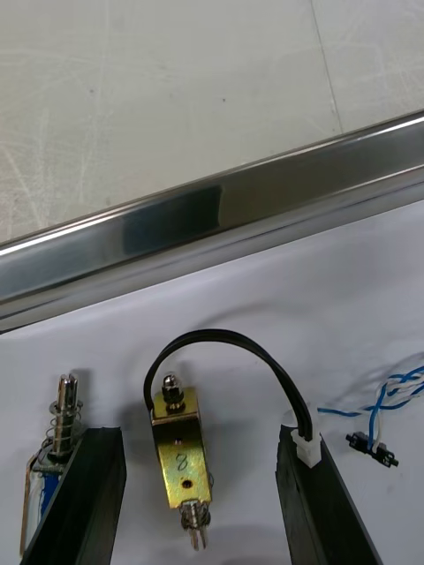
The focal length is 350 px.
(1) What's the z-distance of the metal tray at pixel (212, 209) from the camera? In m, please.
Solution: 0.077
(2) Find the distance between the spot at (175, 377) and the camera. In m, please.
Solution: 0.106
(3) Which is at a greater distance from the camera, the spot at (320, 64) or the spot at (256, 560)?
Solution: spot at (256, 560)
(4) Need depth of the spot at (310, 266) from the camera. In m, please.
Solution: 0.110
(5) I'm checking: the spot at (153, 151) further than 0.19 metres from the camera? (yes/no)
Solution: no
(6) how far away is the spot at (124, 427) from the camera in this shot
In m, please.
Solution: 0.111
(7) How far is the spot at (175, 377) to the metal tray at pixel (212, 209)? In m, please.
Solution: 0.056
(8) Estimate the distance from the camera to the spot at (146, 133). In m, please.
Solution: 0.100
